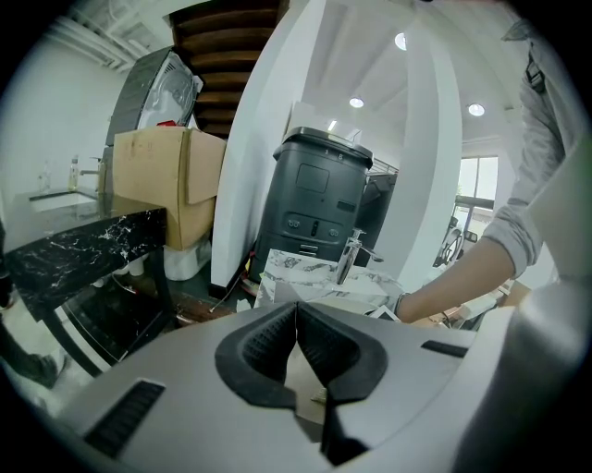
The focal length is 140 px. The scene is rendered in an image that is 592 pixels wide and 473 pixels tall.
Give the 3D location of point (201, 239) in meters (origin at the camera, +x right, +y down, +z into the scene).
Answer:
(-0.731, 0.047, 0.961)

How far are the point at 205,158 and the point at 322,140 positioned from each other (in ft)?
1.782

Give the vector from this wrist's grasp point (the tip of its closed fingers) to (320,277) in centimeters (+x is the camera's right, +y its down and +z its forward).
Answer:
(7.1, 8.7, 32.1)

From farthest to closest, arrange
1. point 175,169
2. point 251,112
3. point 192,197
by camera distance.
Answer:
point 251,112, point 192,197, point 175,169

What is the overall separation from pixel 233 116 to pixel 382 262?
2551 millimetres

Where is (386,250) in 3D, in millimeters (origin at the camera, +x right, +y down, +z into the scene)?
(467, 89, 646)

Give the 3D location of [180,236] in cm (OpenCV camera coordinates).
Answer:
(-46.7, 1.3, 47.5)

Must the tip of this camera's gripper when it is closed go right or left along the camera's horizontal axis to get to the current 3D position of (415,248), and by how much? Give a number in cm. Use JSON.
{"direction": "right", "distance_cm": 50.9}

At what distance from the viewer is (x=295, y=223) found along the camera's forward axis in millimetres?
760

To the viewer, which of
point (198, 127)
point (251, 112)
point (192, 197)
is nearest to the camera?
point (192, 197)

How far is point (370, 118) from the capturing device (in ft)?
12.036

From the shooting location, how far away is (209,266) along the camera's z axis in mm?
1035

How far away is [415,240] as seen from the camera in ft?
1.589

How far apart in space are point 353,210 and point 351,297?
21.79 inches

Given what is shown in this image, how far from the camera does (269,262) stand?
363 millimetres

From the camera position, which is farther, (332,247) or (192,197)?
(332,247)

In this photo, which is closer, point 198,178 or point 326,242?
point 198,178

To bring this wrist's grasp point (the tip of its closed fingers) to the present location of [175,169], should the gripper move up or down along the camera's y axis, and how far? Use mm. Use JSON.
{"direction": "up", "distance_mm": 272}

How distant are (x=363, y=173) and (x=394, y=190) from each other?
0.687ft

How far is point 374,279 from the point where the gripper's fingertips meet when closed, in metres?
0.465

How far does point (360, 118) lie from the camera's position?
3.704 m

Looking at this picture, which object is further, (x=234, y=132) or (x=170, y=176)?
(x=234, y=132)

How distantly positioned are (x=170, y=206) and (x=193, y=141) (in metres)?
0.248

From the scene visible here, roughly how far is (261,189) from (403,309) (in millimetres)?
1154

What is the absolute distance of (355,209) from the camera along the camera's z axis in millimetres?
791

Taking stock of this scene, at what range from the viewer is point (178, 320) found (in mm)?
547

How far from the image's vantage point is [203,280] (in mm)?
872
